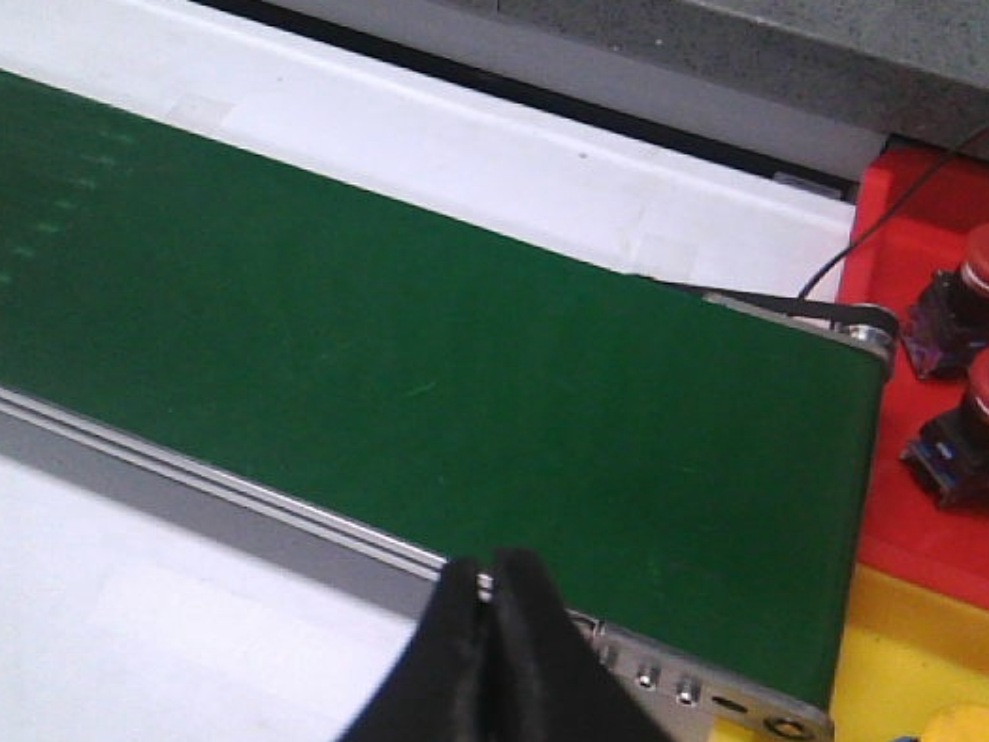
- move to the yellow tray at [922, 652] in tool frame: 171 mm to the right / 163 mm down / 214 mm forward
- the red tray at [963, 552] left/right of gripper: Right
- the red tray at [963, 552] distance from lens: 400 mm
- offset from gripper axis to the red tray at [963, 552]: 201 mm to the right / 140 mm down
